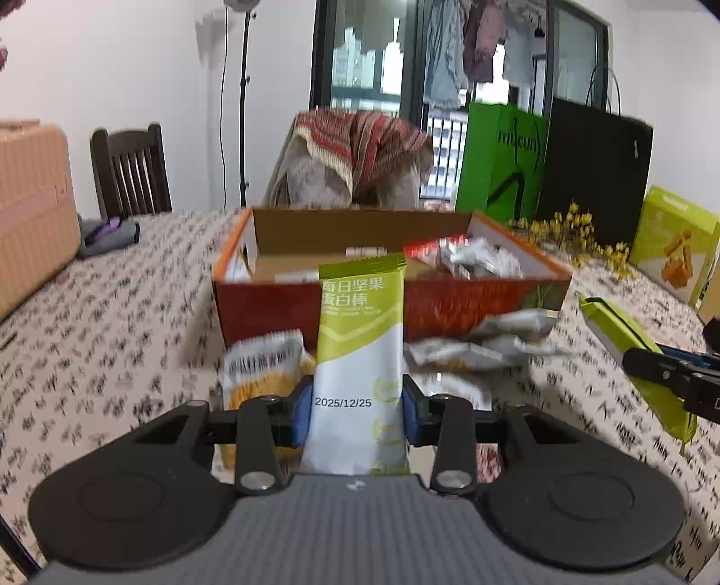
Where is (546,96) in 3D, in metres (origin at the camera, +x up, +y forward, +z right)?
(1.544, 1.907, 1.430)

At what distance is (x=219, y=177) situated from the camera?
1.683 m

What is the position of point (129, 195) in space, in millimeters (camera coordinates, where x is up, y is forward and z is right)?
(307, 794, -672)

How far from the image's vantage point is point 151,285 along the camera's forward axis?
36.1 cm

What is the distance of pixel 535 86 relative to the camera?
251.7 cm

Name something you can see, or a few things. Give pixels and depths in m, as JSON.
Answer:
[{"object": "red box", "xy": [450, 306], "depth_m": 0.271}]

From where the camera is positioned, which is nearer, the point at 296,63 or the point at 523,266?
the point at 523,266

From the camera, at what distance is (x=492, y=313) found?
285mm

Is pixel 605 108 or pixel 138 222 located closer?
pixel 138 222

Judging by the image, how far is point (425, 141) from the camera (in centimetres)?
116.7

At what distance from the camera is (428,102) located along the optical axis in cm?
229.5

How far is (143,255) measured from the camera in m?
0.442

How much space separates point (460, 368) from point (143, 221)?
0.677 meters

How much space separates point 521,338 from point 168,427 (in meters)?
0.256

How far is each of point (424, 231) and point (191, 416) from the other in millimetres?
435

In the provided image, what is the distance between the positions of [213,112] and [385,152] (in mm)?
1091

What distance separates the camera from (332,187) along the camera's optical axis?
3.599 feet

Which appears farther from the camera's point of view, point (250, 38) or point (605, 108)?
point (605, 108)
